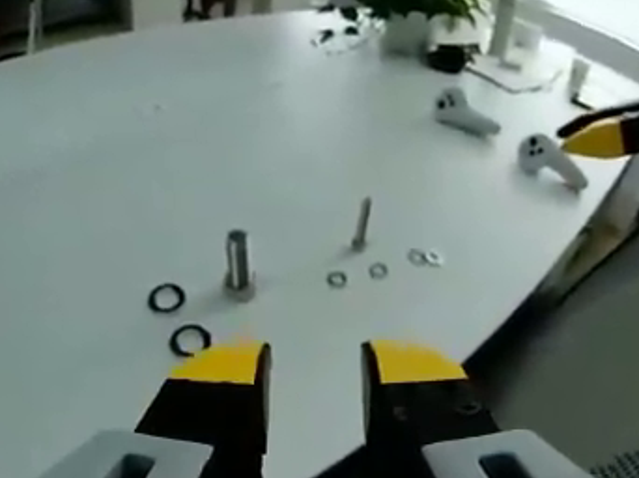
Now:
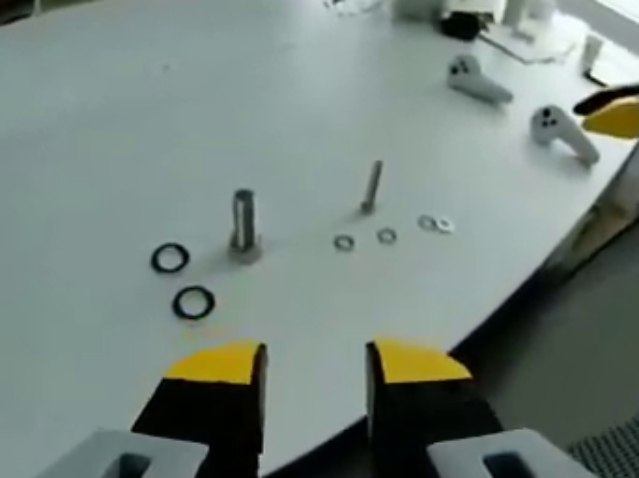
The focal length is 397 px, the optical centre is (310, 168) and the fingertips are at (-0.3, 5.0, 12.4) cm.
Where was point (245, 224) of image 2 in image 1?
[239, 264]
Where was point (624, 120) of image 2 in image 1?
[603, 141]
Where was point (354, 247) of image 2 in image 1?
[346, 283]
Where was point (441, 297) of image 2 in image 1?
[433, 328]
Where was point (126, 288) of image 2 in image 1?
[121, 326]
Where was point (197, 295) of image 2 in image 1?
[194, 333]
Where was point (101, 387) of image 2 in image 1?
[95, 417]
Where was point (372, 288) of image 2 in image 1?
[365, 322]
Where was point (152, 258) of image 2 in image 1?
[149, 298]
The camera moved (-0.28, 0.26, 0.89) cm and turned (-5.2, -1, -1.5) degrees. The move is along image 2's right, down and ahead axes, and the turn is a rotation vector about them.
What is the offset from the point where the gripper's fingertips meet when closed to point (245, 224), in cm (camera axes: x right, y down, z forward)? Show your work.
Match in image 1: (239, 264)
Lens distortion: small
With the camera's turn undone = (239, 264) rotated by (5.2, 1, 1.5) degrees = (245, 225)
Disparity in y = 225 - 224 = 1 px, too small to triangulate
Depth by eye ≈ 31.6 cm
Right of the camera = (x - centre x) · depth / focal length = (245 - 310) · 31.6 / 397 = -5.2 cm
Down from the camera = (y - centre y) · depth / focal length = (224 - 168) · 31.6 / 397 = 4.5 cm
Offset = (right, down, depth) - fingertips = (-5.2, 4.5, 31.6) - (-0.3, 5.0, 12.4) = (-4.9, -0.5, 19.2) cm
Between the fingers? no
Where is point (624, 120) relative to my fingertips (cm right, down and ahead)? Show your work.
Match in image 1: (603, 141)
Lens distortion: too large to triangulate
Depth by eye ≈ 20.2 cm
Right of the camera ≈ 21.0 cm
Down from the camera ≈ -3.2 cm
Offset = (right, down, depth) - fingertips = (21.0, -3.2, 20.2) - (-0.3, 5.0, 12.4) = (21.3, -8.2, 7.8) cm
Between the fingers? no
